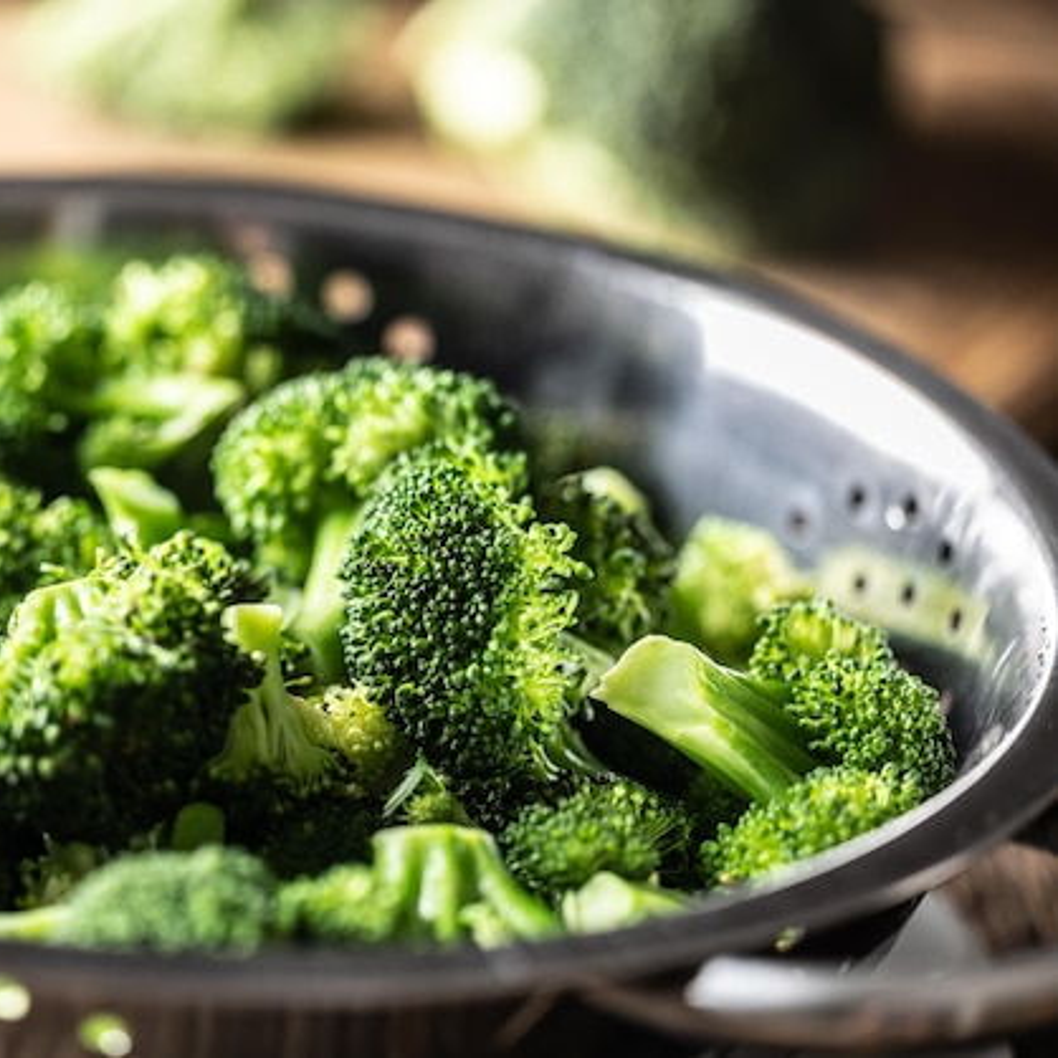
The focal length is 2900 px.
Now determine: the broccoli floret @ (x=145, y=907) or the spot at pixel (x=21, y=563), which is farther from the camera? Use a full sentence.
Comparing the broccoli floret @ (x=145, y=907) with the spot at pixel (x=21, y=563), the object at greater depth is the spot at pixel (x=21, y=563).

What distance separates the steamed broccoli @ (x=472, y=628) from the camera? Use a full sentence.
Looking through the camera, the steamed broccoli @ (x=472, y=628) is about 0.411m away.

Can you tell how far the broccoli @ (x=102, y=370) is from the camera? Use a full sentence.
The broccoli @ (x=102, y=370) appears at a camera distance of 0.511m.

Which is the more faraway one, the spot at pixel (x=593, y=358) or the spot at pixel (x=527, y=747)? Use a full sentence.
Of the spot at pixel (x=593, y=358) and the spot at pixel (x=527, y=747), the more distant from the viewpoint is the spot at pixel (x=593, y=358).

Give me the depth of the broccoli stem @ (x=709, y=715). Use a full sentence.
The broccoli stem @ (x=709, y=715) appears at a camera distance of 0.414m.

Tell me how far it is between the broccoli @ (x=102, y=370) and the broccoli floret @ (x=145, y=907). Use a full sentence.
The straight-line distance between the broccoli @ (x=102, y=370) and the broccoli floret @ (x=145, y=907) is 0.180m.

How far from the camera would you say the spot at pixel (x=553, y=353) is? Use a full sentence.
From where the picture was taken, the spot at pixel (x=553, y=353) is about 0.517m away.

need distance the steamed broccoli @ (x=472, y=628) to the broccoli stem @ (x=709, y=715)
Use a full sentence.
distance from the steamed broccoli @ (x=472, y=628) to the broccoli stem @ (x=709, y=715) is roughly 0.036m

